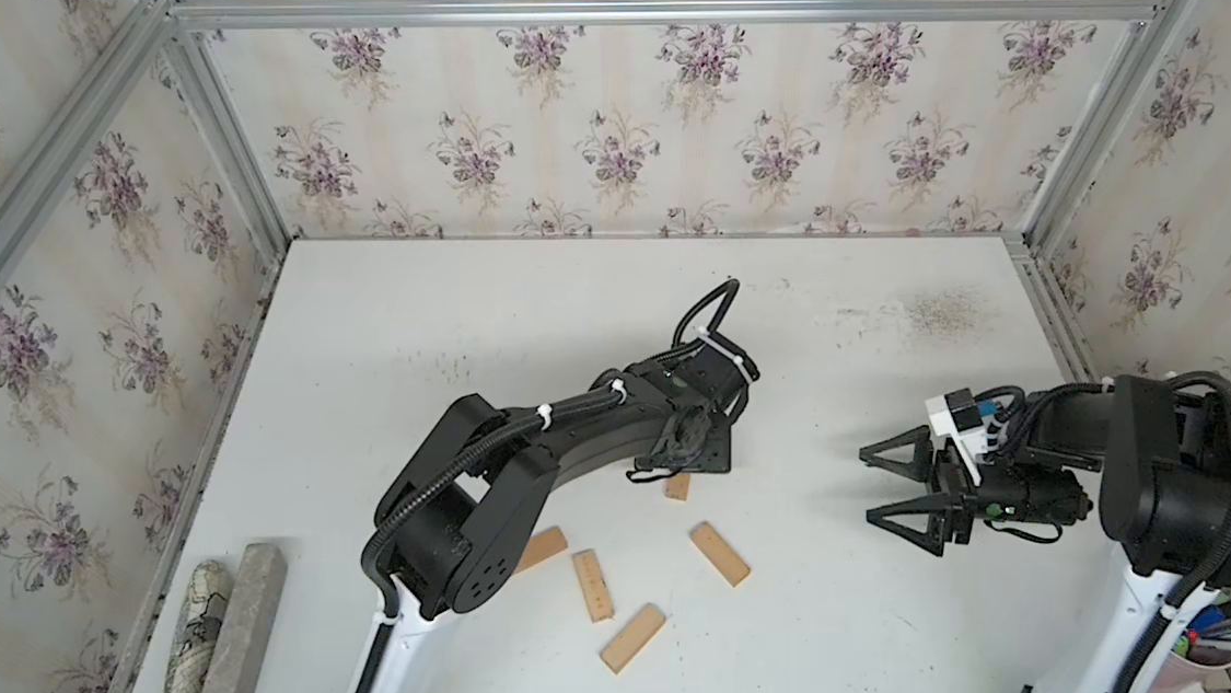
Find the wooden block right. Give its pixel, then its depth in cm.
(717, 549), 91.3 cm
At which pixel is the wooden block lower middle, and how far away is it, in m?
(596, 595), 0.873 m
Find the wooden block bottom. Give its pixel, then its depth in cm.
(620, 650), 83.7 cm
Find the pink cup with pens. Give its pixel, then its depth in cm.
(1215, 637), 76.8 cm
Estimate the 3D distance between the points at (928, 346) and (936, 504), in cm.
38.8
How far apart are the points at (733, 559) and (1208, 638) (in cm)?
46.2
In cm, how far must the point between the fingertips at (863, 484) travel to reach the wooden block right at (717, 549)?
18.6
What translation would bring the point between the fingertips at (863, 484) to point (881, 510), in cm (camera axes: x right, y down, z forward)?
0.3, 1.5, -5.2
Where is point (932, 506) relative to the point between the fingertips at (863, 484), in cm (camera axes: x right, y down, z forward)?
4.5, 0.5, -7.5
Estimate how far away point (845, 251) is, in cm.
125.7
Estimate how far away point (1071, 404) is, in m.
0.74
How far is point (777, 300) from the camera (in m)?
1.17
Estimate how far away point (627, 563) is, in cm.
90.2
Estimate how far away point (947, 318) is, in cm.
114.3
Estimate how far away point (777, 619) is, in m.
0.86
